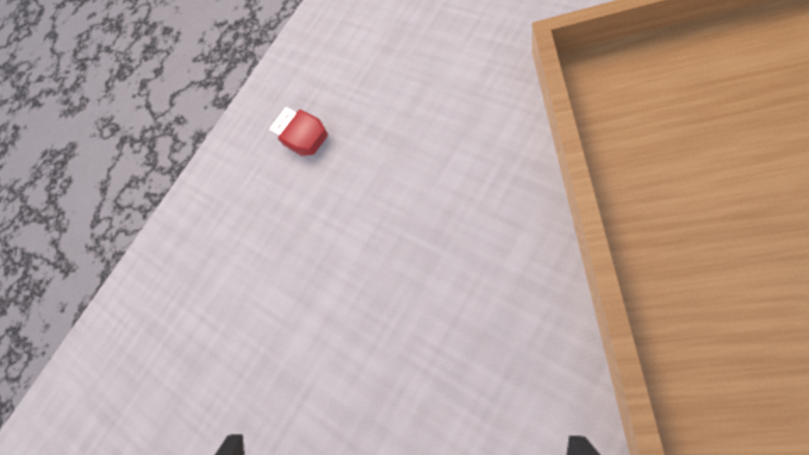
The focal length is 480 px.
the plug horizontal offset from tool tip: Left 4.4 centimeters
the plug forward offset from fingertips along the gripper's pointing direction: 15.3 centimeters
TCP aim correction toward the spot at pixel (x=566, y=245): Right 6.7 centimeters and up 1.4 centimeters
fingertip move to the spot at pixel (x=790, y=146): Right 14.3 centimeters, up 5.3 centimeters and forward 9.1 centimeters
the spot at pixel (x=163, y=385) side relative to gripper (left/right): Left
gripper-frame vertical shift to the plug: Up 5.2 centimeters
